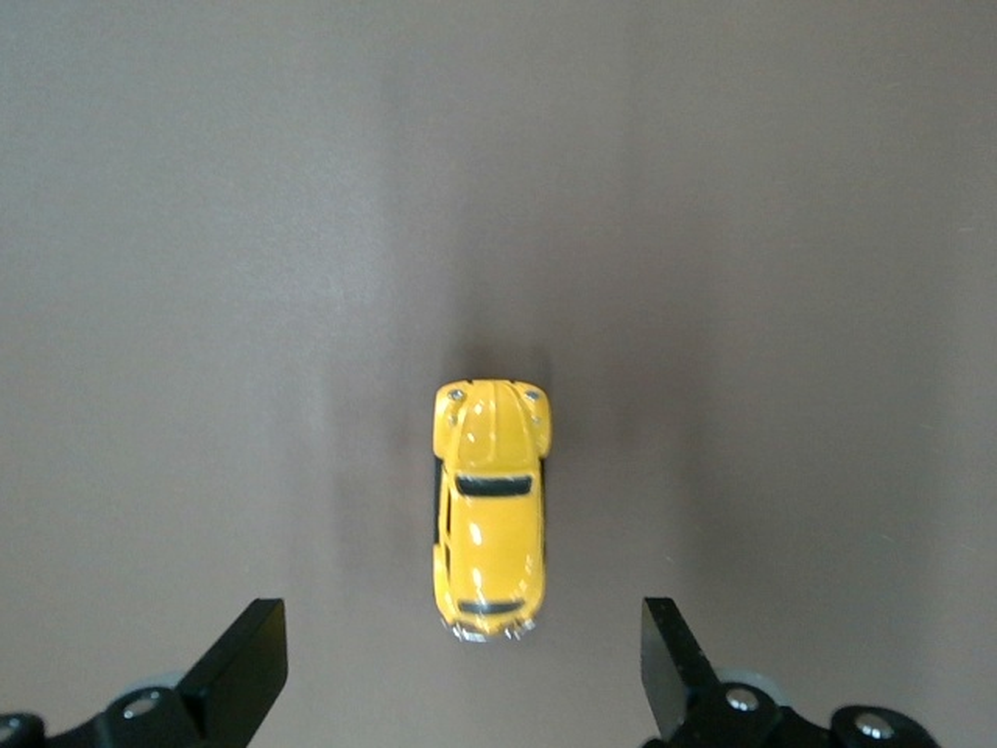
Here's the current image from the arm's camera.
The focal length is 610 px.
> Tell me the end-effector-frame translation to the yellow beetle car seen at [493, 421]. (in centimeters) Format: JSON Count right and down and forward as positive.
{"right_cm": 0.6, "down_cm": -4.0, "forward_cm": 7.2}
